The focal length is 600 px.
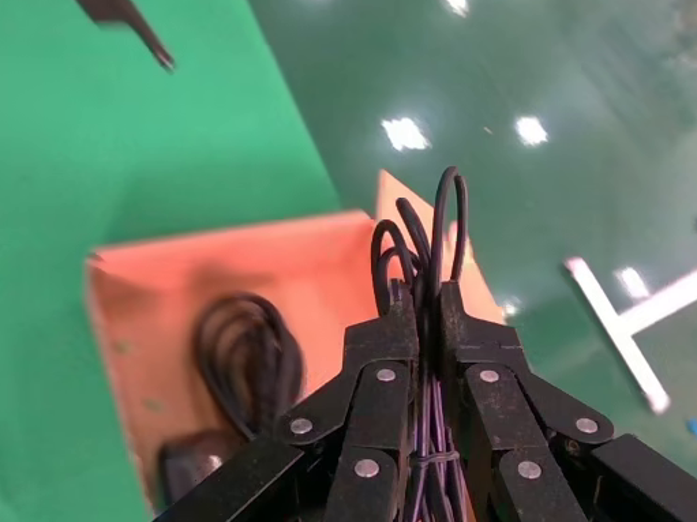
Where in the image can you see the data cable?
[247,352]

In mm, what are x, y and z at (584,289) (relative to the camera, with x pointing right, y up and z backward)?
(718, -87, -1763)

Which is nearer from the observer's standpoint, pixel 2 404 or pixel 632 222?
pixel 2 404

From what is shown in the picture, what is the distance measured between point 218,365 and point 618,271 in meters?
1.84

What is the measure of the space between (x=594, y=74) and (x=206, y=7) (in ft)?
8.37

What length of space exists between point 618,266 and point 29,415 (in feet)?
6.40

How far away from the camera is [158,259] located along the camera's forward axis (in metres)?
0.33

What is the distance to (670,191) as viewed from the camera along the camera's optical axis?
2.43 m

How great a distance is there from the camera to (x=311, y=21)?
1.83 metres

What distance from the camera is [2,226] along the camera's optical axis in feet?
1.12

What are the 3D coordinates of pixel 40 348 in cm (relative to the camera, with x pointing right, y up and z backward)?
(-16.0, -4.6, -31.6)

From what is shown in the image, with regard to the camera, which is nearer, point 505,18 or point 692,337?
point 692,337

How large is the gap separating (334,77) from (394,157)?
0.30m

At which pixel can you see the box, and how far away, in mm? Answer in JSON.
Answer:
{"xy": [212, 266], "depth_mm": 361}

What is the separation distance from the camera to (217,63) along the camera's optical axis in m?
0.49

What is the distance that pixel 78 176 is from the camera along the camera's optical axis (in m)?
0.38

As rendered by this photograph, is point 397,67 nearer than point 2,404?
No

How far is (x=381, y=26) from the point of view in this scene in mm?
2001

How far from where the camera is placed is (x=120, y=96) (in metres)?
0.43
